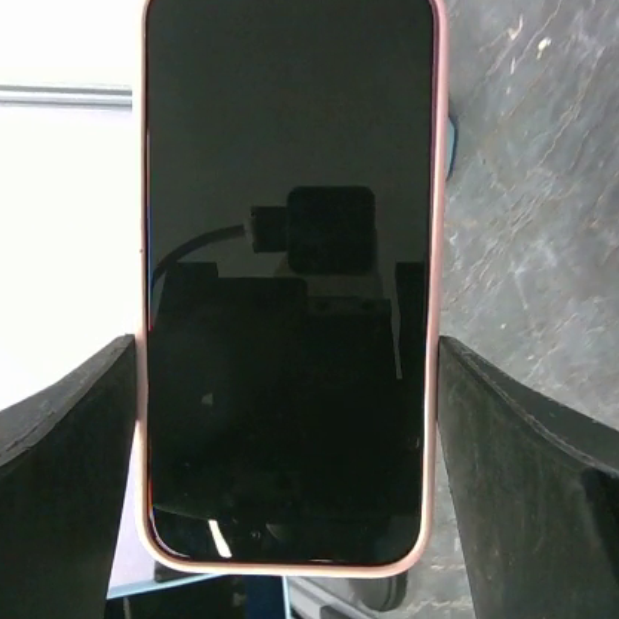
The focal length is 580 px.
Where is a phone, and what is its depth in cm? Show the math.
Pixel: (293, 106)
Opposite edges: (143, 268), (440, 268)
Span in pixels = 440 - 143 = 297 px
True span ≈ 7.0 cm
Depth = focal length × true span / span in pixels = 580 × 7.0 / 297 = 13.7 cm
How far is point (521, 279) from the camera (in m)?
0.324
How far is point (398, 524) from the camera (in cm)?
14.3
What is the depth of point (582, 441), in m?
0.080
